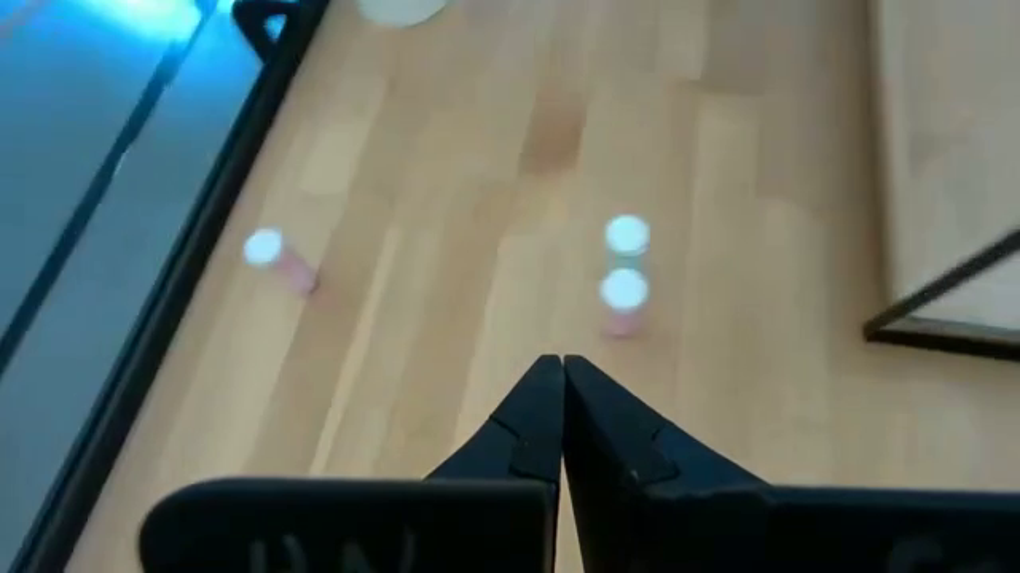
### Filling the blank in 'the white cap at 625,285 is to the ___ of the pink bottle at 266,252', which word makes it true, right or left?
Right

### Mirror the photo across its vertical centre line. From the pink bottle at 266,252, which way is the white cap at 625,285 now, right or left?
Left

